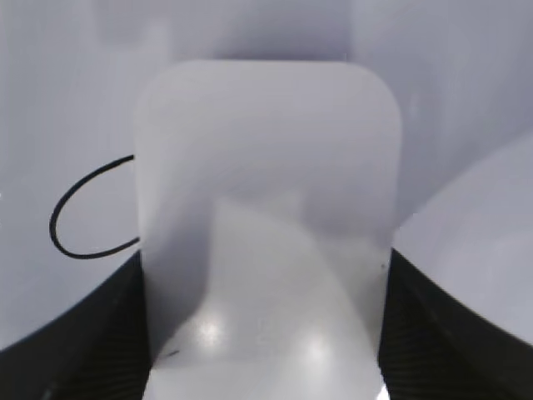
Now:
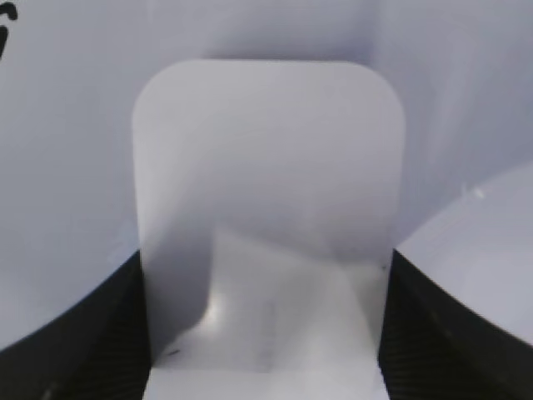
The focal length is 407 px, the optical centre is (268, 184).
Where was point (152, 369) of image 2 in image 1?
moved
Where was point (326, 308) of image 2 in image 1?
hidden
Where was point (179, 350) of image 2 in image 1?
moved
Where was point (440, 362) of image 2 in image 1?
on the gripper
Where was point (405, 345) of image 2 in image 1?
on the gripper
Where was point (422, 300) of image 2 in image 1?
on the gripper
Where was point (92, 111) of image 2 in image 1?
out of view
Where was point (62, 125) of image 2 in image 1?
out of view
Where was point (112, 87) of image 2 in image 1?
out of view
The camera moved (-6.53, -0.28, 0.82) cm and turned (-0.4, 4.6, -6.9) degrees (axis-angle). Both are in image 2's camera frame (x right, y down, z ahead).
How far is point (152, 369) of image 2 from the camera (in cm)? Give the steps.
In image 1: it moved, so can't triangulate
Depth ~ 11.0 cm
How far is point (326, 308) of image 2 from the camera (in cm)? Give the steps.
In image 1: hidden, so can't triangulate
Depth ~ 10.8 cm
